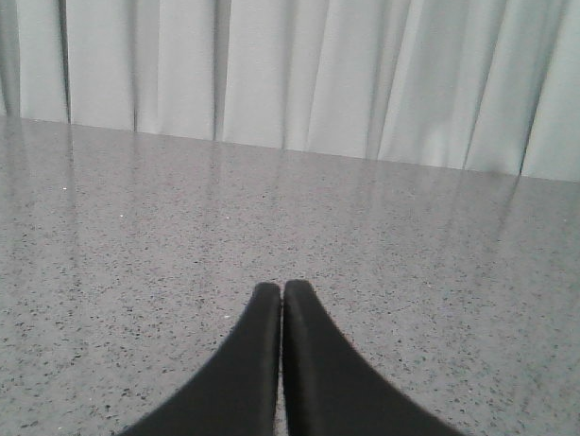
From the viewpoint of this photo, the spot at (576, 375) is 316 mm away.
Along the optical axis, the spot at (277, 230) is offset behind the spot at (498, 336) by 129 mm.
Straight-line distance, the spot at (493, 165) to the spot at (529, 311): 446 mm.
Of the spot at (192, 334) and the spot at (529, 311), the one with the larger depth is the spot at (529, 311).
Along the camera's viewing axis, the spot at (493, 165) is 774 mm out.
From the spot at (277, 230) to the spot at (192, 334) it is 184 mm.
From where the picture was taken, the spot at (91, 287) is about 349 mm away.
